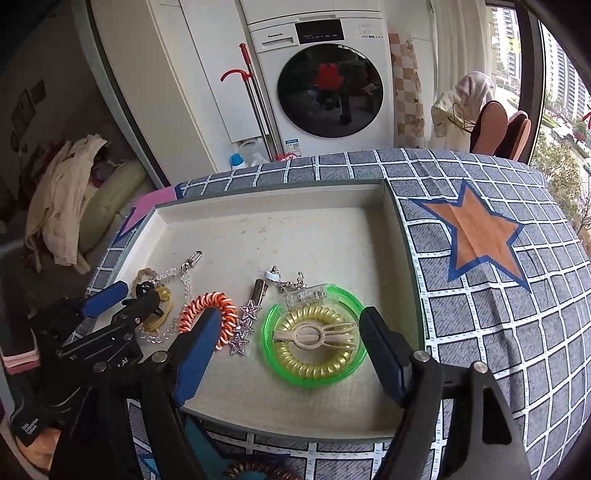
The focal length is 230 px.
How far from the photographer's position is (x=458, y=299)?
144 millimetres

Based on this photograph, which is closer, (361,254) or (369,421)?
(369,421)

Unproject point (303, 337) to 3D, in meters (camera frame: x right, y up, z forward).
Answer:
(0.010, -0.060, 0.152)

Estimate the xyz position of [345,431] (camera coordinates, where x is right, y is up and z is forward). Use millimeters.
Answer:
(36, -114, 109)

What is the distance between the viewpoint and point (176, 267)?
0.754ft

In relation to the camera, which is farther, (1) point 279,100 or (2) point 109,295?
(1) point 279,100

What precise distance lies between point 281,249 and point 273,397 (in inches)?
5.13

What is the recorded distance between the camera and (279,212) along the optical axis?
0.245 meters

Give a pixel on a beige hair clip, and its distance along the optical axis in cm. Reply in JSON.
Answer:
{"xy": [318, 336], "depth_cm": 14.9}

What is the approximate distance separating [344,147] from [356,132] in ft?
0.363

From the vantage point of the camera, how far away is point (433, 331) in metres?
0.136

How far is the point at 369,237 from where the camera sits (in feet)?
0.654

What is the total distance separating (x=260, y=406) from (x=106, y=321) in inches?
7.46

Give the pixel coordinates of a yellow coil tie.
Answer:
(314,366)

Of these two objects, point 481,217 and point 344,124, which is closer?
point 481,217

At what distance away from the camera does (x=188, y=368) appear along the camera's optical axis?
72 millimetres

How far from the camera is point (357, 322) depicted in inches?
5.58

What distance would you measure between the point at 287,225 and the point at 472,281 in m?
0.187

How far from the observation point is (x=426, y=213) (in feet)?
0.666
